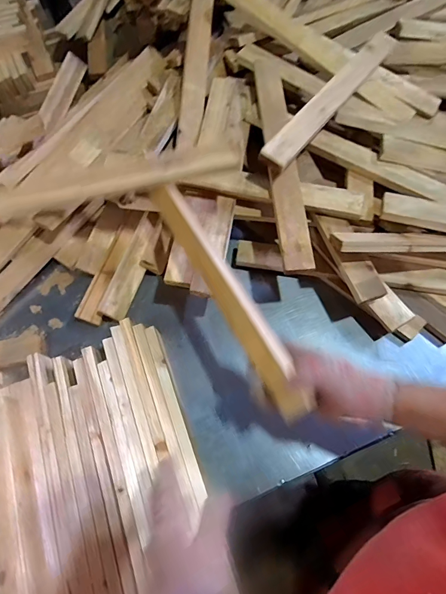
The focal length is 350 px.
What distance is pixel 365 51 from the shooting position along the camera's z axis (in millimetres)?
757

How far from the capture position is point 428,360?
638mm

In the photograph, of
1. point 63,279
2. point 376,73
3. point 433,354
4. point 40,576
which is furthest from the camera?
point 376,73

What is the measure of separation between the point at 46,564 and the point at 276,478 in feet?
1.151

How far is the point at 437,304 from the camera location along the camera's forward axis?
666 mm

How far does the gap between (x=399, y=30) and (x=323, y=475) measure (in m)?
1.335

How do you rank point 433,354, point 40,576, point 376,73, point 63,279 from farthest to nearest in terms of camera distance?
point 376,73, point 63,279, point 433,354, point 40,576

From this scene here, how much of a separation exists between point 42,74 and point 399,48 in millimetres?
968

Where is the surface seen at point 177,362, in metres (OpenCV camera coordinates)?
(-0.086, 0.123, 0.650)

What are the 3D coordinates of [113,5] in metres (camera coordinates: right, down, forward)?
(-0.361, -0.958, 1.139)

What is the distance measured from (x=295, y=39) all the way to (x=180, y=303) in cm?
65.9

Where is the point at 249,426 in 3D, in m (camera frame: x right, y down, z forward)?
(0.044, 0.221, 0.592)

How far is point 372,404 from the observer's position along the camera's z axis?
397 mm

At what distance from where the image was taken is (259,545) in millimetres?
1110

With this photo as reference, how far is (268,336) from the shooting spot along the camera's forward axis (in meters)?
0.450

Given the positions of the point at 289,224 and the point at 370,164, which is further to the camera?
the point at 370,164

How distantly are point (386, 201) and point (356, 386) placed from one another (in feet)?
1.291

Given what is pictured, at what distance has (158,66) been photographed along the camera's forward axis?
0.892 metres

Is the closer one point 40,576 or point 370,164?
point 40,576

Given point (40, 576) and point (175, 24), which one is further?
point (175, 24)

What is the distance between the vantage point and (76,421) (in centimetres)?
56.4

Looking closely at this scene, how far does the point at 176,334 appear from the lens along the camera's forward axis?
0.668 meters

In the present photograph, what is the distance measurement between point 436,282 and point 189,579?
631 millimetres
